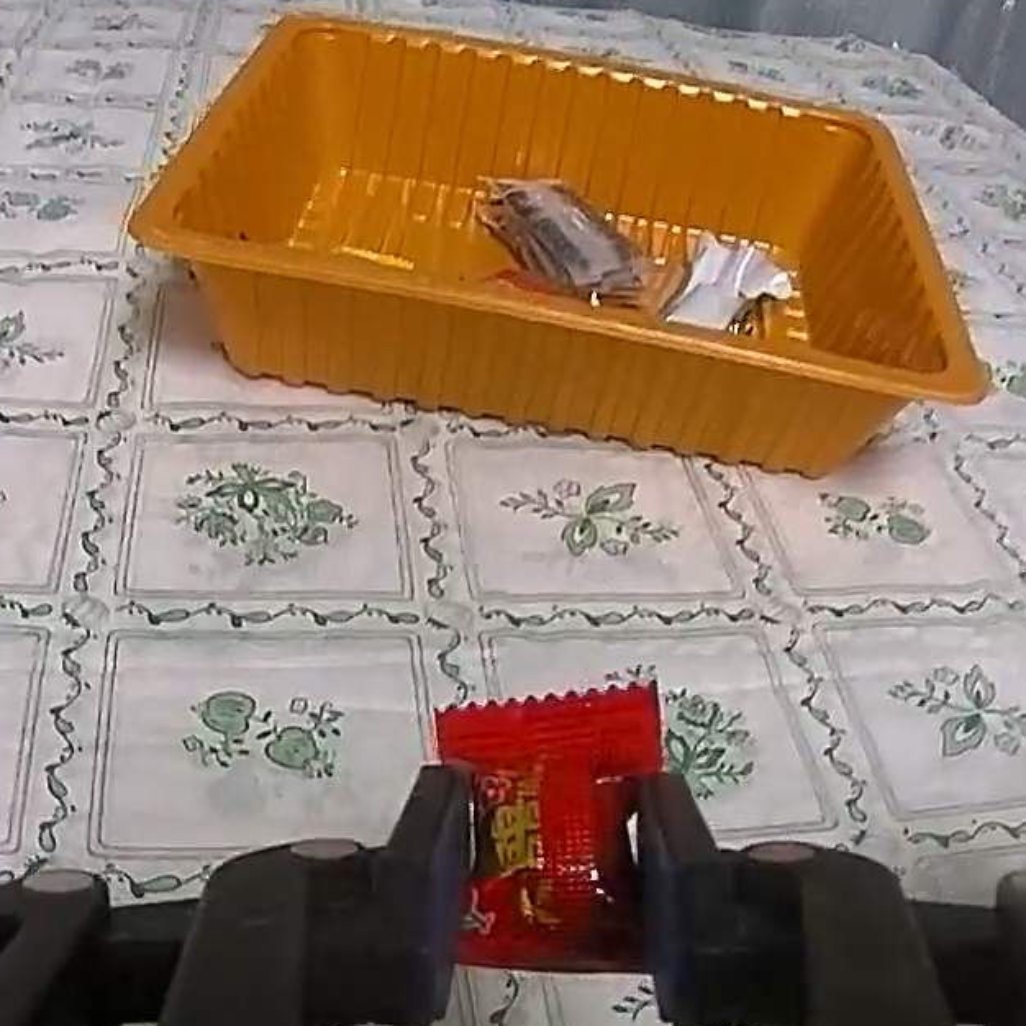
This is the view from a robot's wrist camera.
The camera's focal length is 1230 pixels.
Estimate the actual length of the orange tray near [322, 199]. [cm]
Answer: My estimate is 27.4 cm.
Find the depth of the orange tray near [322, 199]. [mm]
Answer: Maybe 509 mm.
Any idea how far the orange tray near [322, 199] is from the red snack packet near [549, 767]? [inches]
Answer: ~15.6 in
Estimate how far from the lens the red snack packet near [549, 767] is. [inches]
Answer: That's 6.4 in.
